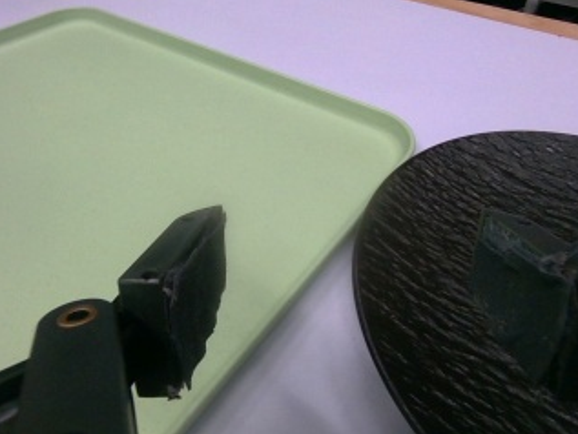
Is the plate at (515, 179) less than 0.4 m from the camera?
yes
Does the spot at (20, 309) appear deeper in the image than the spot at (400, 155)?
no
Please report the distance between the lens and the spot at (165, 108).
0.292 m
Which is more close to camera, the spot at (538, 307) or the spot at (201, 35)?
the spot at (538, 307)
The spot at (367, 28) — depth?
0.381 m
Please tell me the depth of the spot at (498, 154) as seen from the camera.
0.212 m
